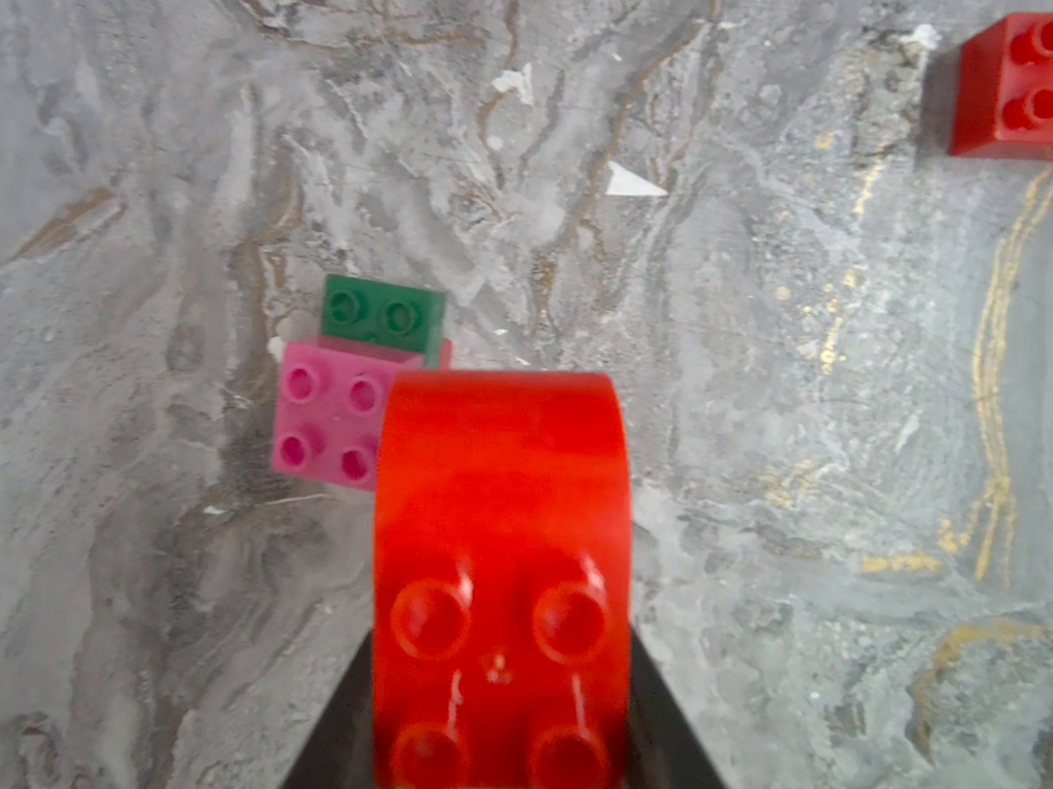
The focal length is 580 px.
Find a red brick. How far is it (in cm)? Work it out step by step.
Position in the image: (498, 504)
Edge pixels: (374, 584), (630, 587)
Apparent span = √((630 − 374)² + (587 − 584)²) = 256 px
True span ≈ 3.1 cm
Distance = focal length × true span / apparent span = 580 × 3.1 / 256 = 7.0 cm
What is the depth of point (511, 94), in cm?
19.0
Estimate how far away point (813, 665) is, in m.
0.18
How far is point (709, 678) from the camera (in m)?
0.19
